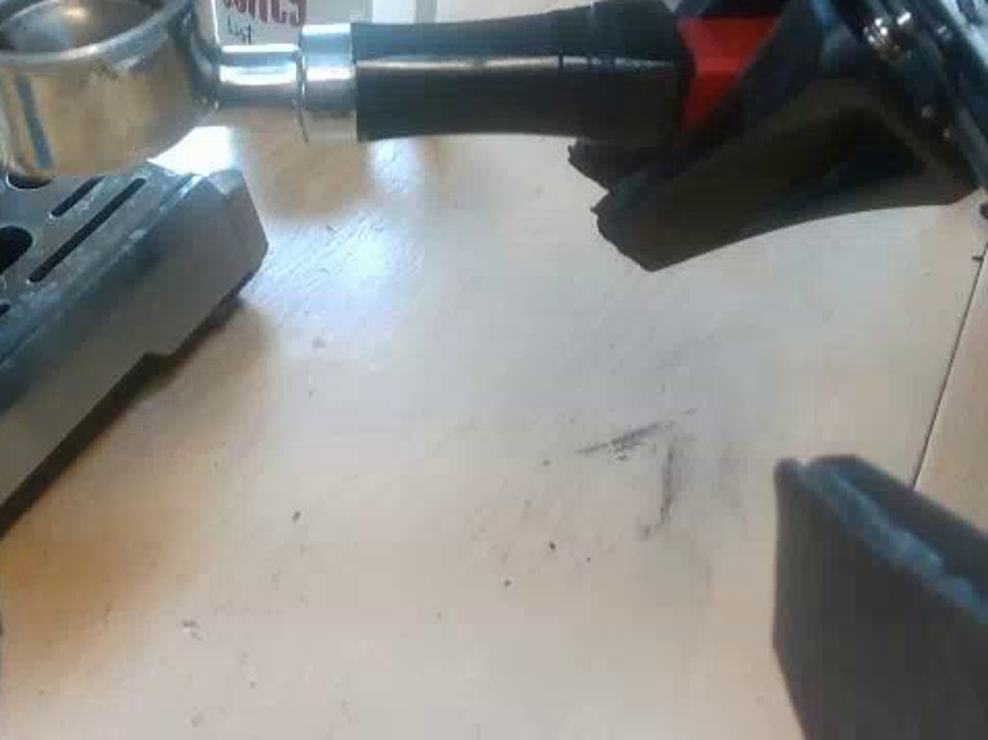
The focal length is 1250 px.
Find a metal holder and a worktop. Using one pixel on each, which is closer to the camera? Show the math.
Metal holder: pixel (77, 108), depth ≈ 26.2 cm
Worktop: pixel (491, 409), depth ≈ 46.1 cm
Comparison: 26.2 < 46.1
Answer: metal holder
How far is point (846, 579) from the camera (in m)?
0.104
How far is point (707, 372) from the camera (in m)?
0.475
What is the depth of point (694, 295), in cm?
50.8
